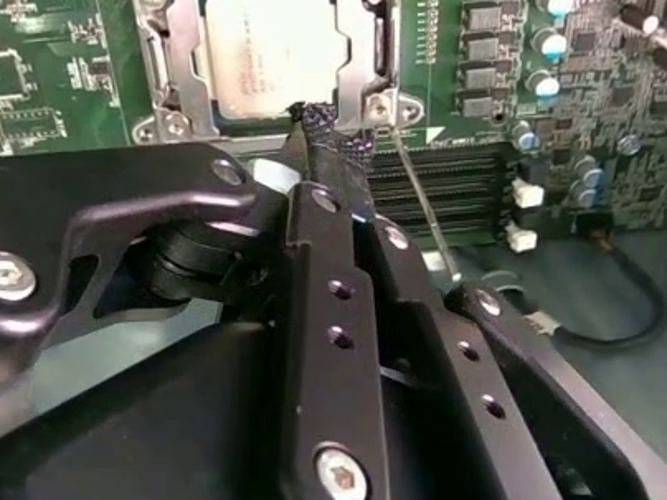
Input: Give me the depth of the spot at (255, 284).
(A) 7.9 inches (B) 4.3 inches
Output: (B) 4.3 inches
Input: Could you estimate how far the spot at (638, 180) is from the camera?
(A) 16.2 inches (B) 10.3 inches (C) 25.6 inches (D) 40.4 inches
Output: (B) 10.3 inches
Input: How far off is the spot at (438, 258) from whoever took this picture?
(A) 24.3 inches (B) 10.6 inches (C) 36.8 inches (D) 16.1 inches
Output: (B) 10.6 inches
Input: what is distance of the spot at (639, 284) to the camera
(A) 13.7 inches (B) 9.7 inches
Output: (B) 9.7 inches
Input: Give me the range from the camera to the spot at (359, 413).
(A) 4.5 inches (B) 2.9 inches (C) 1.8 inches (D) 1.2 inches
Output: (B) 2.9 inches
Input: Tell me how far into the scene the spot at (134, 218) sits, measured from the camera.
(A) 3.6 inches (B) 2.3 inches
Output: (A) 3.6 inches
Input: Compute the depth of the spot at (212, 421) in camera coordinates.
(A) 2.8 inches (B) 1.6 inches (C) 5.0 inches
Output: (A) 2.8 inches
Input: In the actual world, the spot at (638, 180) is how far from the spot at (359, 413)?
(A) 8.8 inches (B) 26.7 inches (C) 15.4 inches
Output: (A) 8.8 inches
